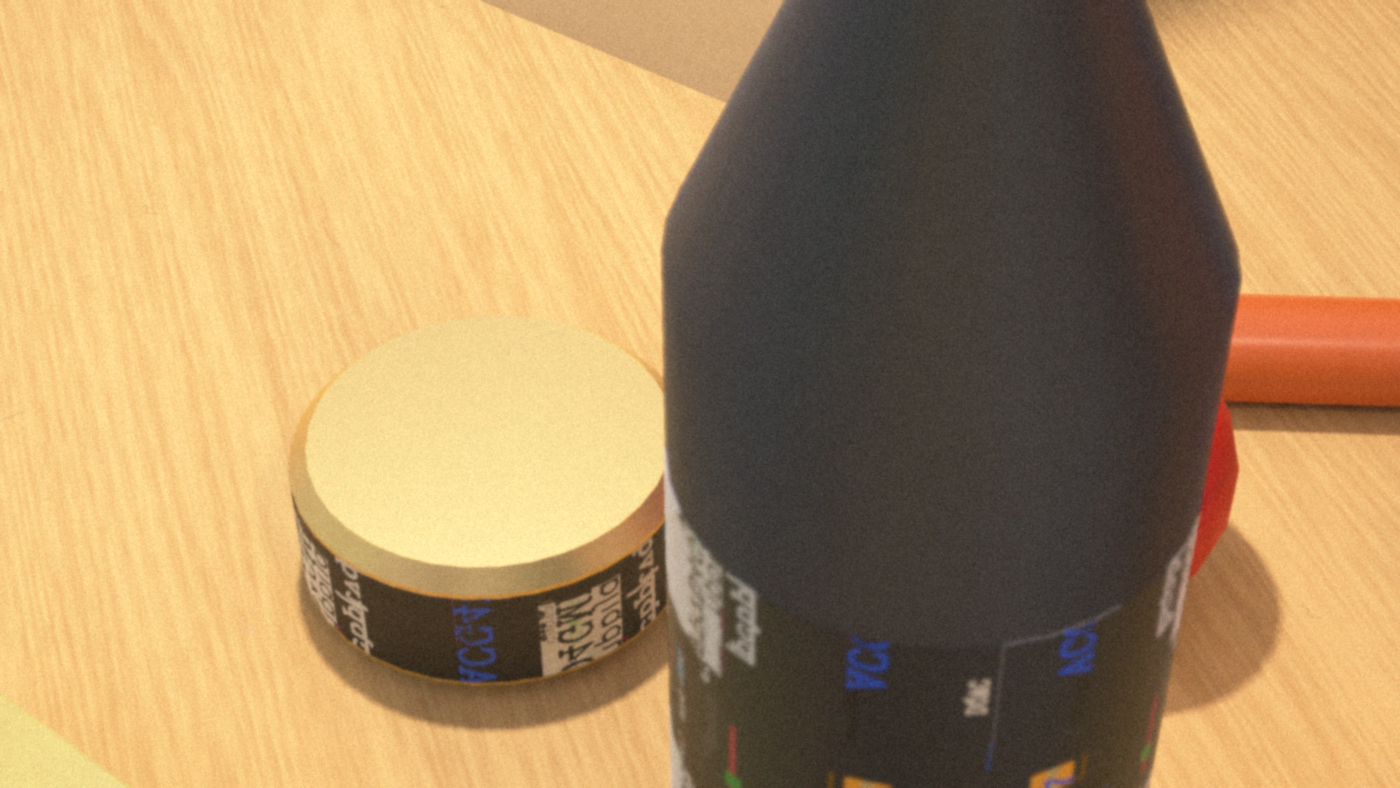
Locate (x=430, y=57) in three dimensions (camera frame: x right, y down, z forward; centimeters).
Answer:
(-7.4, -9.3, 68.5)

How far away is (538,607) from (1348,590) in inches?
6.94

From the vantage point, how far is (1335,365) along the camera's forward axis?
56.0 cm

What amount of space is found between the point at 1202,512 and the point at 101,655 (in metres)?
0.230

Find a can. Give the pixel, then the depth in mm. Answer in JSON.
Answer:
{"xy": [485, 500], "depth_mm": 506}

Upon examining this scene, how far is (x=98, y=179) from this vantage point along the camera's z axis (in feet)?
2.115

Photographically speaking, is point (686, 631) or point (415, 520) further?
point (415, 520)

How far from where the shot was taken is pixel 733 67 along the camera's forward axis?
2.161ft

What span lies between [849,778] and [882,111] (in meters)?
0.102

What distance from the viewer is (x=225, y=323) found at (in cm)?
60.2

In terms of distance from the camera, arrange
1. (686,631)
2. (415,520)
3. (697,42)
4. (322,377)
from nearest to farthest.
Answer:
1. (686,631)
2. (415,520)
3. (322,377)
4. (697,42)

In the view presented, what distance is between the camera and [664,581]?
20.47 inches

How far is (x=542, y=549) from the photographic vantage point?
0.496 metres

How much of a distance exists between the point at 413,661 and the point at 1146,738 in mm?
193

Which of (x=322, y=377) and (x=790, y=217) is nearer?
(x=790, y=217)

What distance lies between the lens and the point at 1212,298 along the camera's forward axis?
0.310 meters

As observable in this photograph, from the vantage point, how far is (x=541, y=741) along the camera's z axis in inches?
19.86

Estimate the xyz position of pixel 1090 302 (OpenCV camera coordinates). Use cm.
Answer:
(4.7, -1.1, 29.5)
